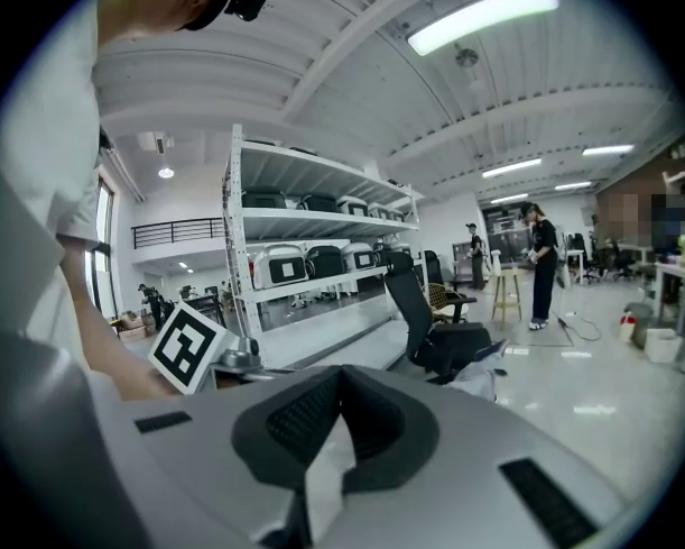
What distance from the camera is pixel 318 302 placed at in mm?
4437

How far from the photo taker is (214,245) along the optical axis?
206.91 inches

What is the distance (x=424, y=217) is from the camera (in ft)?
16.63

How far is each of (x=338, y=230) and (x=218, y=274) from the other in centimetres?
635.3

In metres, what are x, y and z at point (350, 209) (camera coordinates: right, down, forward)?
(0.066, -0.553, 1.387)

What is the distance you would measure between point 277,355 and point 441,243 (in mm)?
5474

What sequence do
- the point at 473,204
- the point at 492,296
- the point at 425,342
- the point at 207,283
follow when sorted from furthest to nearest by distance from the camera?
the point at 207,283 > the point at 473,204 > the point at 492,296 > the point at 425,342

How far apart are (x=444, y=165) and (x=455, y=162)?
9.77 inches

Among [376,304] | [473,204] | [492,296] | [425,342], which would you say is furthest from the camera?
[473,204]

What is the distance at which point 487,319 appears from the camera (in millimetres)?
2017

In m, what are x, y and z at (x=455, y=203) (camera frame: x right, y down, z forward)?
(3.450, -2.184, 4.416)

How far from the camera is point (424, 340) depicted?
1150mm

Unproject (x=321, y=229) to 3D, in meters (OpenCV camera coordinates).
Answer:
(-0.182, -0.383, 1.416)

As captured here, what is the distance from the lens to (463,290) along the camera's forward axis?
3.72 metres

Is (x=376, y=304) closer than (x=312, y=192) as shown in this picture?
No

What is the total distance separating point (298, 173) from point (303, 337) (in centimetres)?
122.0

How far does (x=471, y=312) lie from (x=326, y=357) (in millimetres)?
2456

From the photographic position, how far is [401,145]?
2.35 metres

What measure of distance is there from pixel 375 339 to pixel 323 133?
2.65 m

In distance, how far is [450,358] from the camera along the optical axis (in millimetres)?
782

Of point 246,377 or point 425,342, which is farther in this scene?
point 425,342

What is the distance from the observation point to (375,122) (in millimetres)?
1819

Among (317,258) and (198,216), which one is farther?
(198,216)
